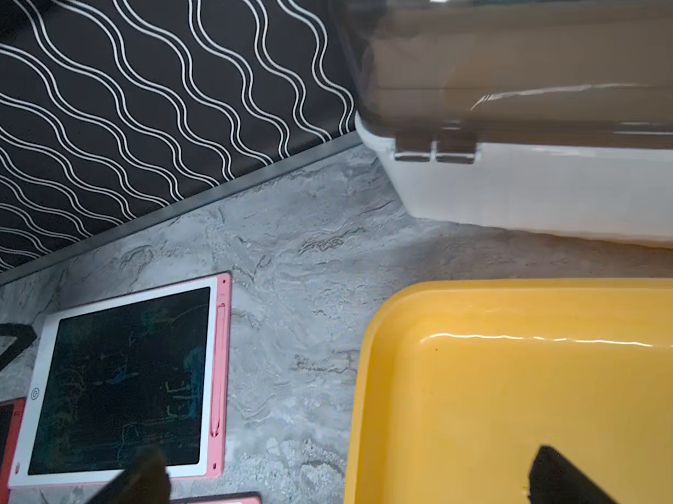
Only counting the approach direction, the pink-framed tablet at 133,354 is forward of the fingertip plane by 0.269 m.
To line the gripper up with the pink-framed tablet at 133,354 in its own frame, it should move 0.256 m left and 0.187 m down.
